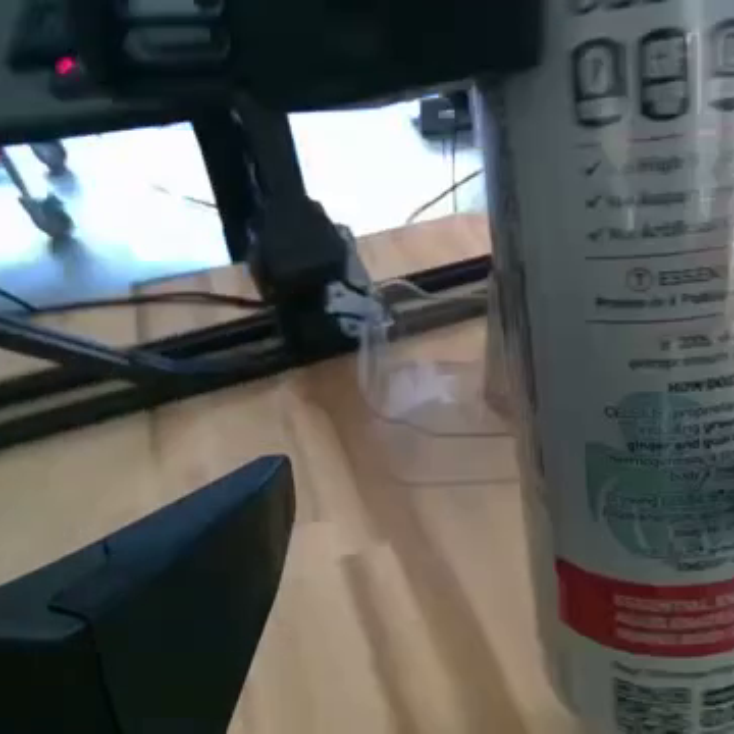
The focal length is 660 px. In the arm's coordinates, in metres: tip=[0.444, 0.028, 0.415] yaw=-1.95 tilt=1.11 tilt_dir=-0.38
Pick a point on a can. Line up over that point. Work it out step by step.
Can: pixel (655, 133)
Going straight down, the gripper lands at: (522, 540)
Error right in the image ≈ 0.015 m
Error up in the image ≈ 0.023 m
Image right, in the arm's axes = (cos(yaw), sin(yaw)) = (cos(-1.95), sin(-1.95)) = (-0.370, -0.929)
Image up, in the arm's axes = (-sin(yaw), cos(yaw)) = (0.929, -0.370)
Move = error right · image right + error up · image up = 0.015 · (-0.370, -0.929) + 0.023 · (0.929, -0.370) = (0.016, -0.022) m
Goal = tip + move = (0.444, 0.028) + (0.016, -0.022) = (0.460, 0.006) m
Distance to move = √(0.016² + (-0.022)²) = 0.027 m
Lined up before the move (within 0.02 m)? 0.027 ≥ 0.02, so no
